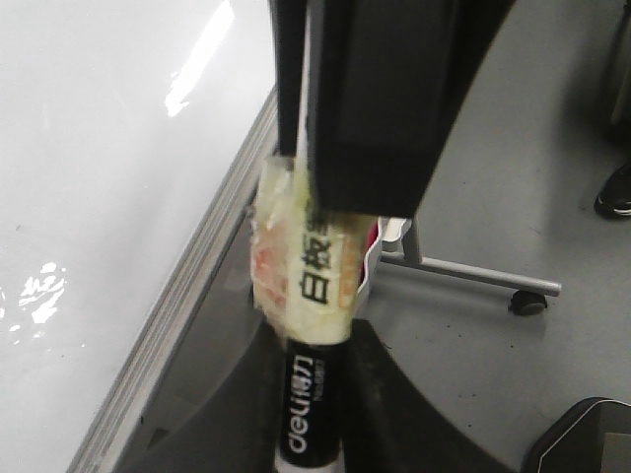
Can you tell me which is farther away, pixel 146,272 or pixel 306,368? pixel 146,272
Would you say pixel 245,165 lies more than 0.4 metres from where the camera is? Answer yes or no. No.
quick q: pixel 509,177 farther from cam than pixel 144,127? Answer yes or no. Yes.
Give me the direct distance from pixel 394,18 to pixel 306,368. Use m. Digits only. 0.067
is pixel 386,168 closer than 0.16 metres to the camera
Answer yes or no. Yes.
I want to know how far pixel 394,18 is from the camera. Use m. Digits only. 0.071
